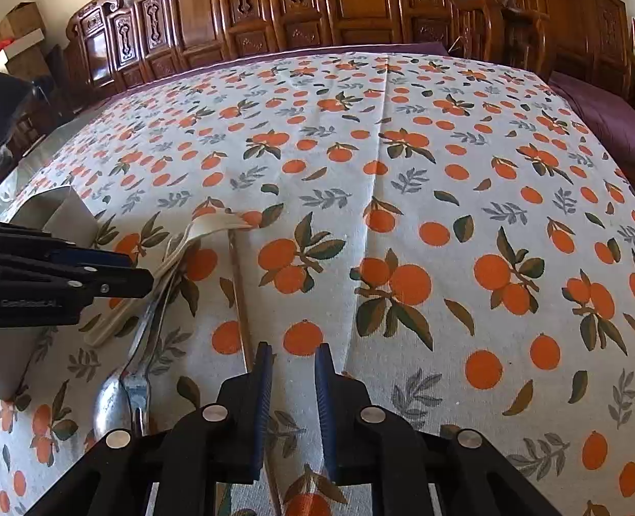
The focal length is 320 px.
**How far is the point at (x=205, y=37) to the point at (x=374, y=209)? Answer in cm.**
136.7 cm

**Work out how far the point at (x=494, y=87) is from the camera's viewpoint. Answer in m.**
0.361 m

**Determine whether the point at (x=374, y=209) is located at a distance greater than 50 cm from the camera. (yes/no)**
no

